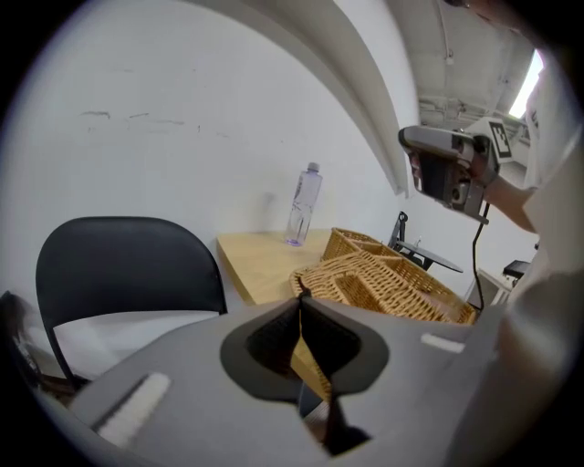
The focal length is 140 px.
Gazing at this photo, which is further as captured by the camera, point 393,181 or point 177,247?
point 393,181

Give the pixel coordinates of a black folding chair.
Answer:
[127, 265]

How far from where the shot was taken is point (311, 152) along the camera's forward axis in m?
0.448

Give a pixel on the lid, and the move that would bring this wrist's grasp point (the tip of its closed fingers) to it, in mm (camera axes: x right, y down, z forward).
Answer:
(384,283), offset (99, 9, 31)

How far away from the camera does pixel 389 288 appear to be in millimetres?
133

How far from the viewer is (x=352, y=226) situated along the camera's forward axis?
921 mm

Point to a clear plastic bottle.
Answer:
(304,205)

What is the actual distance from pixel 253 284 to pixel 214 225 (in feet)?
0.661

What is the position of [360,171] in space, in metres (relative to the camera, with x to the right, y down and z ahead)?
(0.403, -0.369, 0.749)

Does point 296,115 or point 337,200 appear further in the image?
point 337,200

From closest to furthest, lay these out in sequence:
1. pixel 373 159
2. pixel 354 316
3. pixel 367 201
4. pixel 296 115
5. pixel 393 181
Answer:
pixel 354 316 → pixel 296 115 → pixel 373 159 → pixel 367 201 → pixel 393 181

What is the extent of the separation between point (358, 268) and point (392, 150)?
4.074ft

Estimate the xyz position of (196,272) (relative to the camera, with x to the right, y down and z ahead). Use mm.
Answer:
(-200, 83, 239)

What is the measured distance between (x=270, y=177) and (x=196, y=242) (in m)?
0.259

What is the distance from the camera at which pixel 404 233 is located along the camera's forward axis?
6.893 ft

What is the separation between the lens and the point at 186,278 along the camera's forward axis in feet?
0.744

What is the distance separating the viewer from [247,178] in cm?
33.6

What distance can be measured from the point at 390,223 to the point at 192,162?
2563mm

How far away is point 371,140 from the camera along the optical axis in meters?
0.732

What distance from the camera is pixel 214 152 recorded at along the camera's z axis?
0.260m
